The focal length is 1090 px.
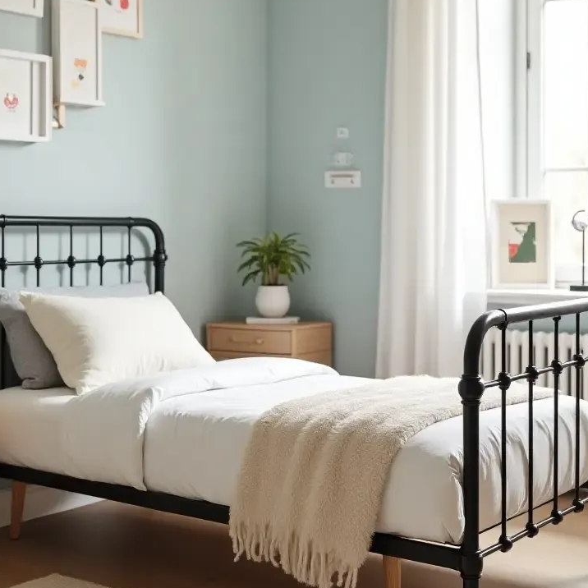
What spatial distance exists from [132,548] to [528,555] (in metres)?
1.29

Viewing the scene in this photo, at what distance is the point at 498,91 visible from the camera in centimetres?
458

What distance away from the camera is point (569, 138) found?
4574 mm

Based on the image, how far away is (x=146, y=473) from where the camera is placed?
3176 millimetres

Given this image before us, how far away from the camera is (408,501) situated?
103 inches

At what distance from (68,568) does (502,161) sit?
2.46 m

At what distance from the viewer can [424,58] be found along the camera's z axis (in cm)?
439

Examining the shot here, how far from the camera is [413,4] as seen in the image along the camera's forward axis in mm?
4414

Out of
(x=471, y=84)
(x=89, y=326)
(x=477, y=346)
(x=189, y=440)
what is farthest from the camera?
(x=471, y=84)

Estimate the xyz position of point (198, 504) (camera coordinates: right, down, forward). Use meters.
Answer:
(-0.27, 0.59, 3.06)

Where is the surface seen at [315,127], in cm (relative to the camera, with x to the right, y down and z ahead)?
(10, -75, 486)

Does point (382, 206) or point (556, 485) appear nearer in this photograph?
point (556, 485)

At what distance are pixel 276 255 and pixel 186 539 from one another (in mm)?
1414

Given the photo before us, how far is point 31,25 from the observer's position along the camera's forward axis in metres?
3.89

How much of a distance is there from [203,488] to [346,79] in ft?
7.64

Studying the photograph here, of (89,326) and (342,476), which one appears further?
(89,326)

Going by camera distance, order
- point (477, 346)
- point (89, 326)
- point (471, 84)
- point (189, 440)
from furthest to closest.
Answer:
point (471, 84), point (89, 326), point (189, 440), point (477, 346)

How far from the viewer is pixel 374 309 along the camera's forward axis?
4713 mm

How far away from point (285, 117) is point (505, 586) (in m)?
2.51

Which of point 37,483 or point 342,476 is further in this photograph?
point 37,483

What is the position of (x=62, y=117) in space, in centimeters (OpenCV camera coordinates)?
(-85, -65, 398)

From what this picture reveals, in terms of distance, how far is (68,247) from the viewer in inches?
161

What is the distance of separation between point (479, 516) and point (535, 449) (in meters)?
0.39
